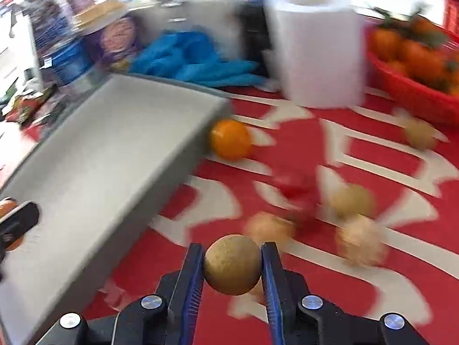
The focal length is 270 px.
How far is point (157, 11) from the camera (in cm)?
28.3
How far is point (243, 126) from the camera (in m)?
0.213
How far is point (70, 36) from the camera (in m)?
0.277
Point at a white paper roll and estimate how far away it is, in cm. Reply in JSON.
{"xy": [316, 33], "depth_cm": 18.5}
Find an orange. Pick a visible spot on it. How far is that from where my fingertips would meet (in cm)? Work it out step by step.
Where the fingertips would meet: pixel (235, 255), depth ≈ 12.9 cm
Orange: pixel (231, 141), depth ≈ 20.3 cm
Ahead = object depth − fingertip depth = 20.3 − 12.9 = 7.4 cm
Right of the fingertips ≈ -0.2 cm
Down from the fingertips ≈ -6.6 cm
Straight-line distance = √(ahead² + right² + down²) = √(7.4² + (-0.2)² + (-6.6)²) = 9.9 cm
